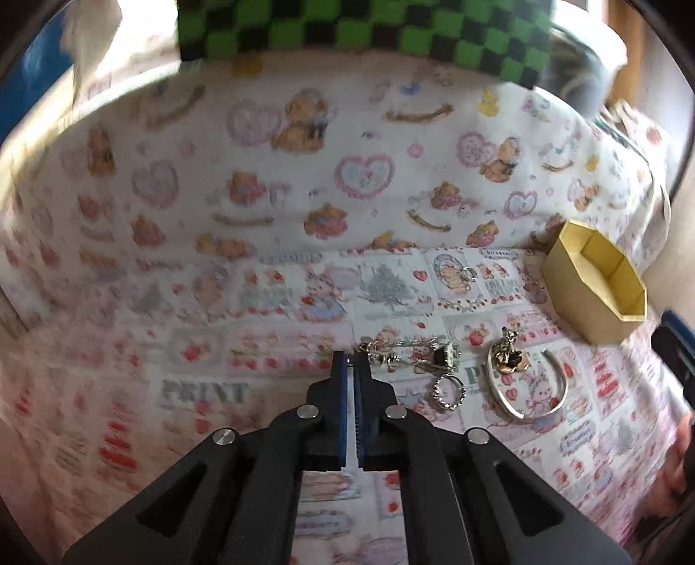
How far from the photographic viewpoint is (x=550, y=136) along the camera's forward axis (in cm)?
12.3

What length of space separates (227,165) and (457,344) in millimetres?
172

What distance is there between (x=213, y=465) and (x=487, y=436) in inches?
3.01

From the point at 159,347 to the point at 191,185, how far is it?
0.101 meters

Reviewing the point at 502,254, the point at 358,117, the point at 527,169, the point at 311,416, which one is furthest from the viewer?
the point at 502,254

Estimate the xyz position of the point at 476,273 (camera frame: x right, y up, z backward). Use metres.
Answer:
(0.102, 0.013, -0.190)

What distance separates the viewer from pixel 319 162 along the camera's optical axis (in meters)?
0.139

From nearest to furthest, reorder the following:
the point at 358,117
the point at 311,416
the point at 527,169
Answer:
the point at 311,416 < the point at 358,117 < the point at 527,169

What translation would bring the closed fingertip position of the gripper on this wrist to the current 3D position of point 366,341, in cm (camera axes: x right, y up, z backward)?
(1.2, 0.5, -2.0)

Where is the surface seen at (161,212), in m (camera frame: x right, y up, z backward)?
(-0.122, 0.051, -0.141)

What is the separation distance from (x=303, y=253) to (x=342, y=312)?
0.056 m

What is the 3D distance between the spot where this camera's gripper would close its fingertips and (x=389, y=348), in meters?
0.031

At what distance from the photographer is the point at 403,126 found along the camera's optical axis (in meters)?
0.125

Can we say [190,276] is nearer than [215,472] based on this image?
No

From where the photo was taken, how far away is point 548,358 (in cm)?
14.3

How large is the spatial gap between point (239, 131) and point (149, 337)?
0.137m

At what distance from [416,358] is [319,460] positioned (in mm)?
94

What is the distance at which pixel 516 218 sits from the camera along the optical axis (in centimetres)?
18.6

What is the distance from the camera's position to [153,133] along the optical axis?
0.099 m

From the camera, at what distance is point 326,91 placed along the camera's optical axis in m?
0.105

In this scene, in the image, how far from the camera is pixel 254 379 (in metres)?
0.129

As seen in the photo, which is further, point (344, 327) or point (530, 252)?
point (530, 252)

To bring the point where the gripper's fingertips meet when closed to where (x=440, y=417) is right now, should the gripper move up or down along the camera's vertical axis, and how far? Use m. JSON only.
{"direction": "down", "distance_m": 0.033}

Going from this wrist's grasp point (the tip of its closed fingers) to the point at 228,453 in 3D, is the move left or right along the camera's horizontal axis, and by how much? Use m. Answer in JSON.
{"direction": "left", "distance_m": 0.031}

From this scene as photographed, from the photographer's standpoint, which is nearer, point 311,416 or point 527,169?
point 311,416

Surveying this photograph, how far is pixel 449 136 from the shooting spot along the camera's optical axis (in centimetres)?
13.0

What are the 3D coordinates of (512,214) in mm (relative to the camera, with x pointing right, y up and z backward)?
(137, 63, -182)
